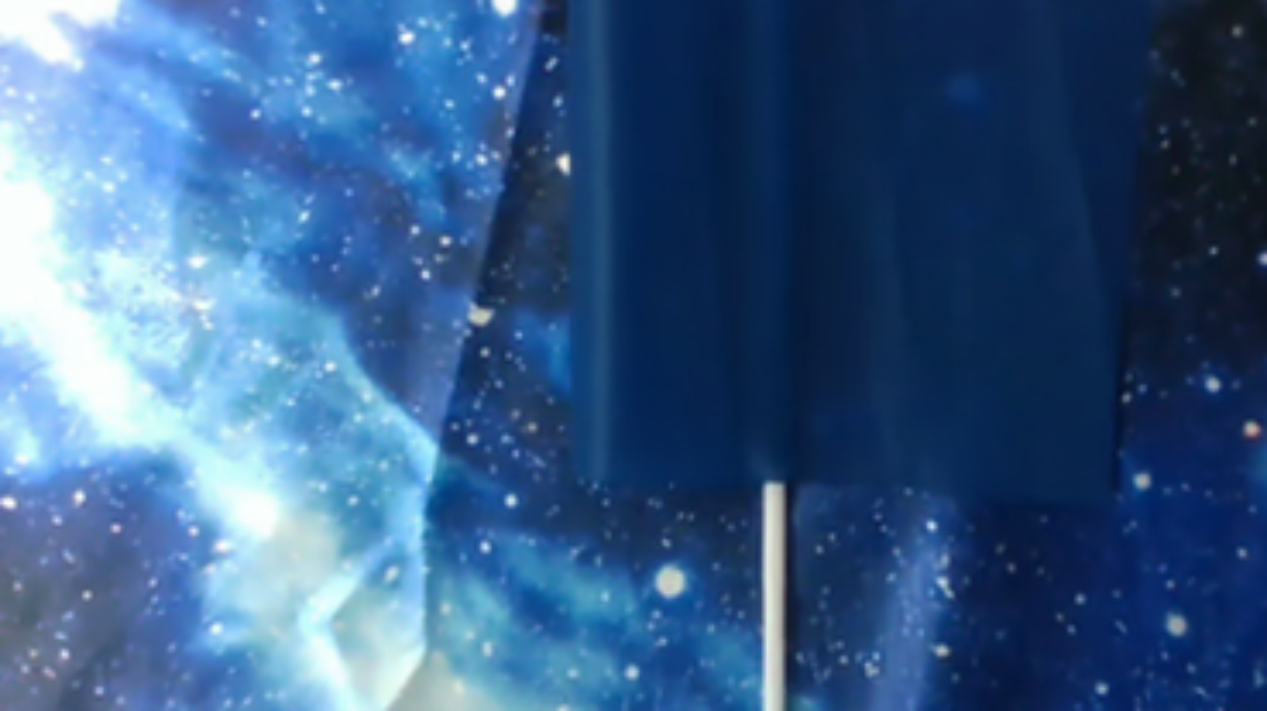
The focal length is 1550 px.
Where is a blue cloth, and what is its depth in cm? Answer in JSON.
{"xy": [856, 91], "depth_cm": 38.4}
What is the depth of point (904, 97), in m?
0.38
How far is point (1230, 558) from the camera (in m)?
0.39
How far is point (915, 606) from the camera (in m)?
0.40
